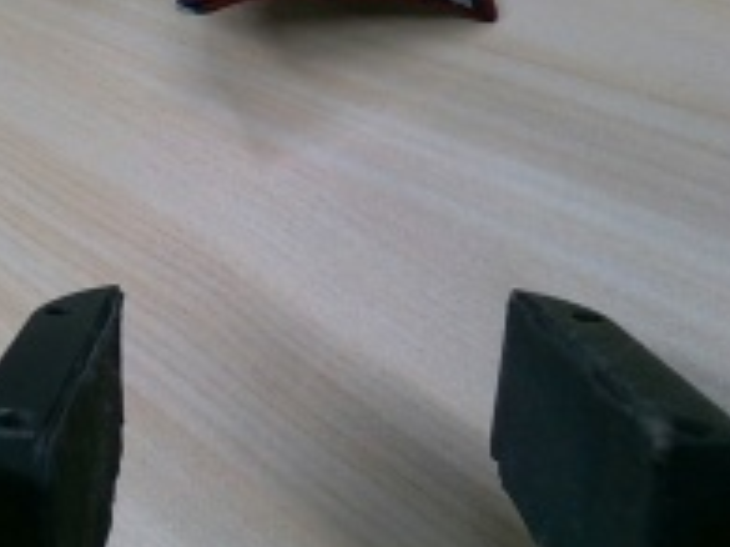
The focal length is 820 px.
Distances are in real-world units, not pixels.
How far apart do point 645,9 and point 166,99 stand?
0.092 metres

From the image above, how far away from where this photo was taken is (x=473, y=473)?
0.128m

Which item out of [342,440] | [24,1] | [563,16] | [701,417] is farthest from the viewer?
[24,1]

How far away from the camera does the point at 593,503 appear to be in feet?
0.265

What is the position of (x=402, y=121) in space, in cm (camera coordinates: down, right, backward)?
(-2.8, 0.6, -15.5)

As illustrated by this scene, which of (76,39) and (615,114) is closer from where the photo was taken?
(615,114)

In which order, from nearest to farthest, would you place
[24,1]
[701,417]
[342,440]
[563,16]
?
[701,417] < [342,440] < [563,16] < [24,1]

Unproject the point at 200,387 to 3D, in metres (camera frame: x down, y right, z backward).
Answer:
(0.020, -0.029, -0.140)

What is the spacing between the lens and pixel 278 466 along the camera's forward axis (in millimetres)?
132

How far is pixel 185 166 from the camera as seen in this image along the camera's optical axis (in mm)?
159

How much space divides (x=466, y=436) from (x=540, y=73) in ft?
0.223

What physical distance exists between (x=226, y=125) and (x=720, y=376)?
0.317ft

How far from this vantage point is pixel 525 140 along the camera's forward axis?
149 mm

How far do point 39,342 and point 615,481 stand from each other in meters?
0.058

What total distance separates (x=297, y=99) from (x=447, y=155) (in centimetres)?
3.2

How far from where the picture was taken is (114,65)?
173 millimetres

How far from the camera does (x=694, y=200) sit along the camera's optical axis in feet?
0.461

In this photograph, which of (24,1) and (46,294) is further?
(24,1)

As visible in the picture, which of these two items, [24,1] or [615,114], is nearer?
[615,114]

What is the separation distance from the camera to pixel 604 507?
7.9 cm

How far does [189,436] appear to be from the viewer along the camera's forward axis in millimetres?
137

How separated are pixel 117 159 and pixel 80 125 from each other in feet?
0.045

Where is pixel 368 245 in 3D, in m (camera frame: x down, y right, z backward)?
(-0.005, 0.000, -0.146)
